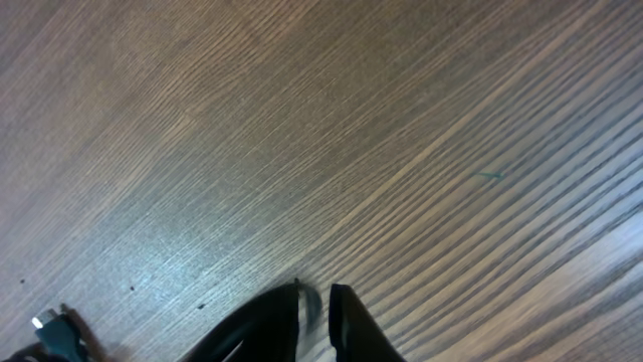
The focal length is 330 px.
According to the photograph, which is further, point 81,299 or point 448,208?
point 81,299

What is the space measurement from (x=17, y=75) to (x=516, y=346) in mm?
423

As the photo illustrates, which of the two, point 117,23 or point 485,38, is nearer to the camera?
point 485,38

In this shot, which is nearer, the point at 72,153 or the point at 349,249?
the point at 349,249

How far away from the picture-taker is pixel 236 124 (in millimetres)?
232

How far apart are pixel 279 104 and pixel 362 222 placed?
0.323ft

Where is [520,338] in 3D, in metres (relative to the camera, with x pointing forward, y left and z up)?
(0.199, -0.125, -0.098)

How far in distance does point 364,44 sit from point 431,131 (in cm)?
7.2

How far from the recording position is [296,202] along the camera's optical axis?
0.738 ft

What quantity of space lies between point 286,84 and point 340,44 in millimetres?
45

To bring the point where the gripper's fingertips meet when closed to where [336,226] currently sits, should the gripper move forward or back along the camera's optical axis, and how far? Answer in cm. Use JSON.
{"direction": "forward", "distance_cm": 12.5}

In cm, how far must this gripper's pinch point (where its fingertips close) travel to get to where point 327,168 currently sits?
13.3

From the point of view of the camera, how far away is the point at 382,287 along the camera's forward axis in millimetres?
215

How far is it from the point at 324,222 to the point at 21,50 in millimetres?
287

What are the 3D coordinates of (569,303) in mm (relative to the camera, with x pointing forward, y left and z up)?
(194, -151, -74)

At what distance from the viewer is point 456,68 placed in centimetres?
20.3

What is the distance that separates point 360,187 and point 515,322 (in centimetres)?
12.7

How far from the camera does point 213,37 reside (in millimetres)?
234

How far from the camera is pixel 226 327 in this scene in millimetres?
236

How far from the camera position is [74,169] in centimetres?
25.9

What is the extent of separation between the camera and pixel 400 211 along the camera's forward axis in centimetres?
21.2

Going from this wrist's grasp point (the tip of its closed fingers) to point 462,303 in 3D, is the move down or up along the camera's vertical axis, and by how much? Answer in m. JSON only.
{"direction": "down", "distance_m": 0.043}

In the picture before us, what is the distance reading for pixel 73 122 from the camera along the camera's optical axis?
0.258 meters

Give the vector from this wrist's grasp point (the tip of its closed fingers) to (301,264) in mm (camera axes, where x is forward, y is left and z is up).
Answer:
(130, 11, -23)

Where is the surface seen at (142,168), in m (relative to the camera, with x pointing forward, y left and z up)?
(0.247, 0.134, 0.009)
